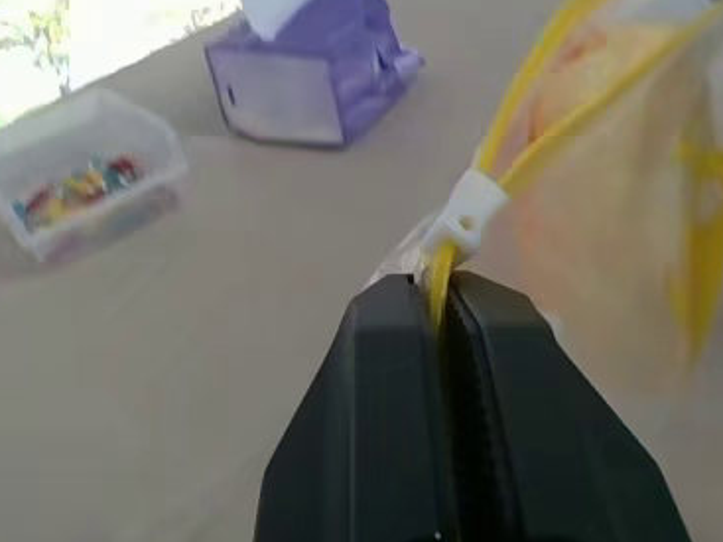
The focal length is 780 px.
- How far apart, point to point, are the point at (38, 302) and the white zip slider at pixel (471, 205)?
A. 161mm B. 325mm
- B. 325mm
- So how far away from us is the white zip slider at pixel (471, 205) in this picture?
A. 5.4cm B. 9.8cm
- B. 9.8cm
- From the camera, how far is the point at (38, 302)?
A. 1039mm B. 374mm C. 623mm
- B. 374mm
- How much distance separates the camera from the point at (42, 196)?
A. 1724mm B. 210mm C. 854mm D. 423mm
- D. 423mm
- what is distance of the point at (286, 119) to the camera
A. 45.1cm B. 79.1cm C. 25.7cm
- A. 45.1cm
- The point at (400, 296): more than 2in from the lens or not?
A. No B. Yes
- B. Yes
